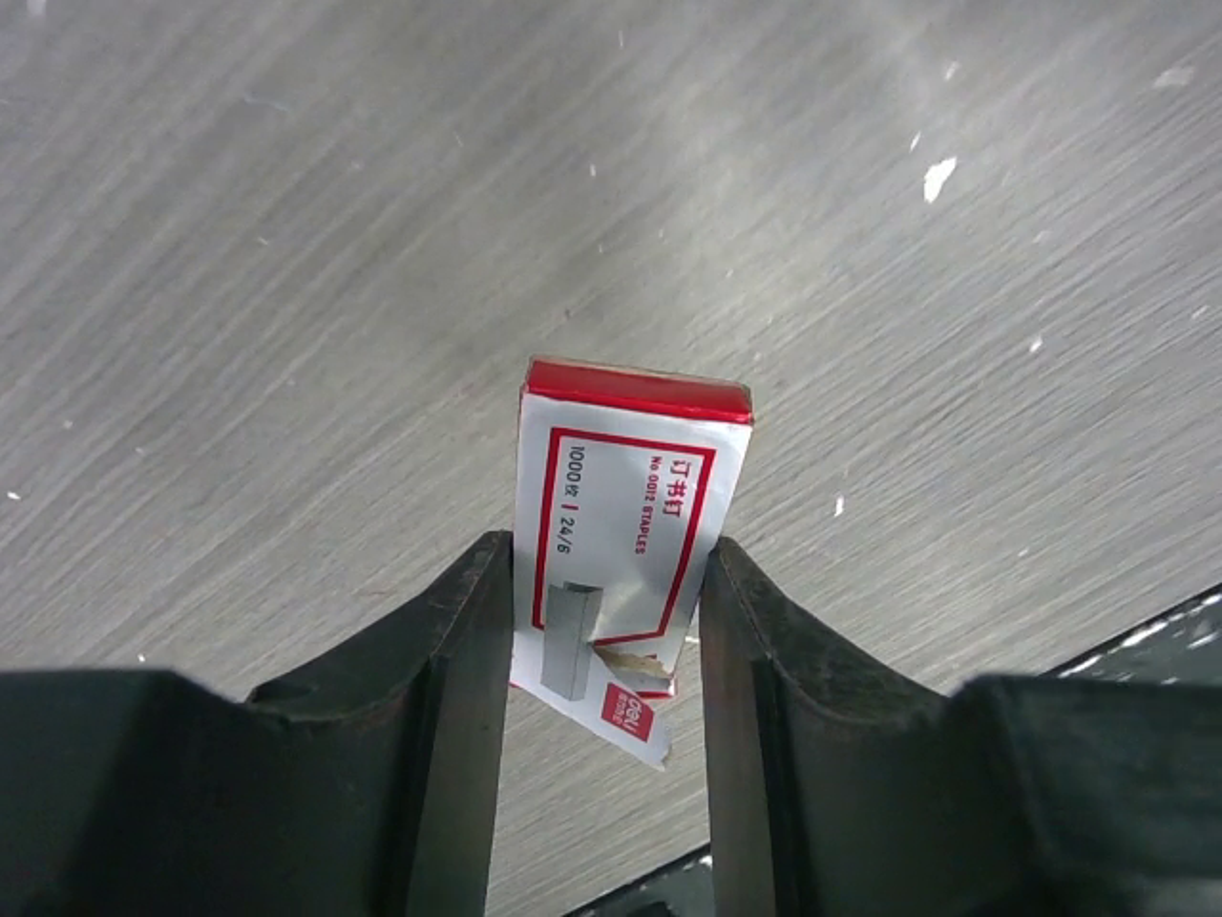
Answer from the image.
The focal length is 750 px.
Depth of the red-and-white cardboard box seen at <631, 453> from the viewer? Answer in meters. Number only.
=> 0.121
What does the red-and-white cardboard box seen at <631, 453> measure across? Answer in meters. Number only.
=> 0.033
